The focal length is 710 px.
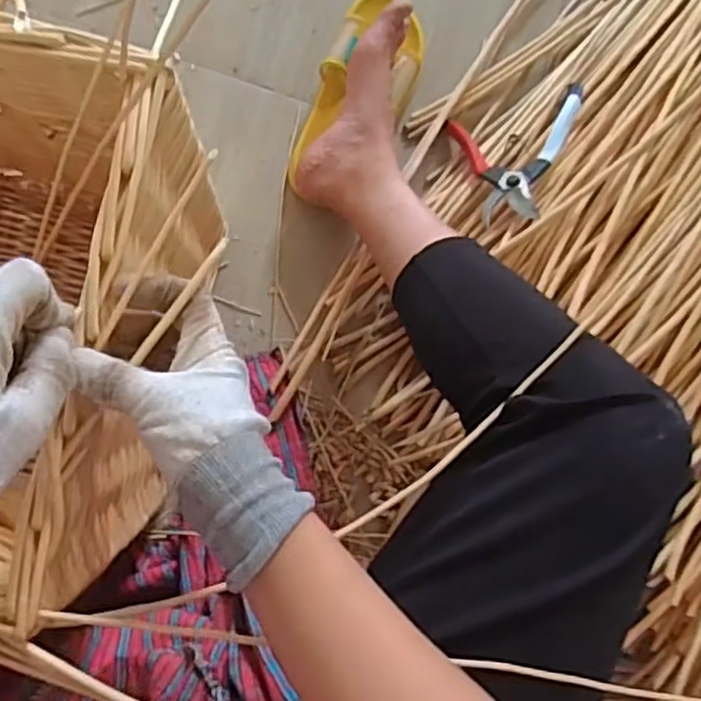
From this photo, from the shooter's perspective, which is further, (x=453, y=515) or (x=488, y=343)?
(x=488, y=343)

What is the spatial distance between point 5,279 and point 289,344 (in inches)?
18.06

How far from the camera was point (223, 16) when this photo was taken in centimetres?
79.6

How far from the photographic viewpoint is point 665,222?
0.68 meters

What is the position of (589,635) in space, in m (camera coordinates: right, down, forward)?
(0.143, 0.171, 0.433)

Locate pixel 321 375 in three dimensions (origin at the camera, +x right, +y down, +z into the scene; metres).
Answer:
(-0.032, 0.026, 0.766)

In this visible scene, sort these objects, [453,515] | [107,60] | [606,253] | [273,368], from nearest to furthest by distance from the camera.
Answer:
[107,60]
[453,515]
[606,253]
[273,368]

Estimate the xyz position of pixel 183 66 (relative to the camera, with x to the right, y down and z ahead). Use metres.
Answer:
(-0.188, -0.319, 0.788)

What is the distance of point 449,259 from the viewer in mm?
596

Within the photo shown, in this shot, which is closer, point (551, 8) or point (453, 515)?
point (453, 515)

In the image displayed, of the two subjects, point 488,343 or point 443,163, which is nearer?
point 488,343

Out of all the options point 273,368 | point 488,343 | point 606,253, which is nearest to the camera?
point 488,343

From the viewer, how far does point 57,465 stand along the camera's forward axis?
387 mm

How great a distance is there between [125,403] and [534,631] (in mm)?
264

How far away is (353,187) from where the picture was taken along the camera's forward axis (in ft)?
2.34

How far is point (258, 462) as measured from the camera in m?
0.36

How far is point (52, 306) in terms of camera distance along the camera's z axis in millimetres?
345

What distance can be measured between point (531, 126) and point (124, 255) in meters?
0.51

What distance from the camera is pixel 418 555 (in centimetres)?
45.3

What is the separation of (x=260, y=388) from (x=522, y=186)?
1.107 ft

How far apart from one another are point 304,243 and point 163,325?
388 mm

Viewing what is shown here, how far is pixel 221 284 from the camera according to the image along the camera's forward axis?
0.77 metres
